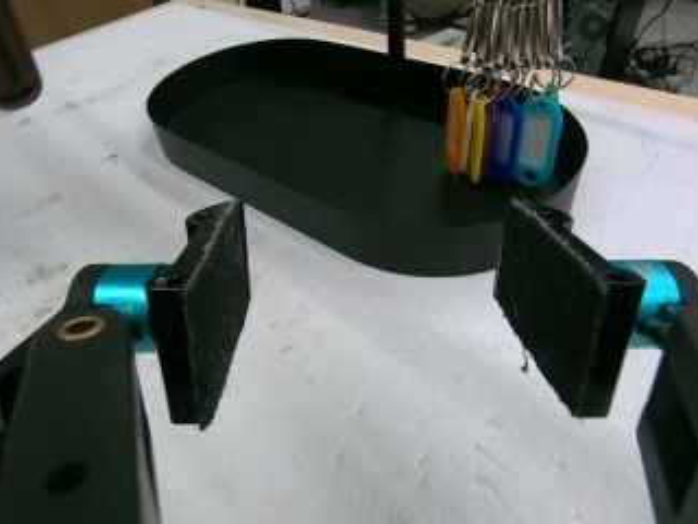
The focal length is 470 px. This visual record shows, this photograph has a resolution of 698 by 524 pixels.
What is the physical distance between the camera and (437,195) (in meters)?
0.263

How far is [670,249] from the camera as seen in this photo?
8.76 inches

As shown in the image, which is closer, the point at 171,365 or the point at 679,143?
the point at 171,365

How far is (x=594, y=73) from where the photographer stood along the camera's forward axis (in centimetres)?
148.8

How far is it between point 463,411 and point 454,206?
118 millimetres

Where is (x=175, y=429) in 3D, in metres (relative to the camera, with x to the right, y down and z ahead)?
(-0.066, 0.063, 0.177)

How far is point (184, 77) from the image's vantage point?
0.363 metres

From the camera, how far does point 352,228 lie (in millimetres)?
219

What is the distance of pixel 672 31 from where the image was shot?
1942mm

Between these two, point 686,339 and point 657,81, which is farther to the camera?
point 657,81

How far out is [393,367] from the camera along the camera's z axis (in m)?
0.189

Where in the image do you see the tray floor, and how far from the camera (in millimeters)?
(332, 140), 316 millimeters

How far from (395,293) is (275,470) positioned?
92 mm

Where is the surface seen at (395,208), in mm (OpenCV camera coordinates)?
(25, -29, 258)

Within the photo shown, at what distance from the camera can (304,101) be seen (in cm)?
36.2

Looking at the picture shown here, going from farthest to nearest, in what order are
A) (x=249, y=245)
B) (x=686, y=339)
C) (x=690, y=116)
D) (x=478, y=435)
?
(x=690, y=116) → (x=249, y=245) → (x=478, y=435) → (x=686, y=339)

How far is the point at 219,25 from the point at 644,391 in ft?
1.764

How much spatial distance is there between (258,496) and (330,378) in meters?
0.050
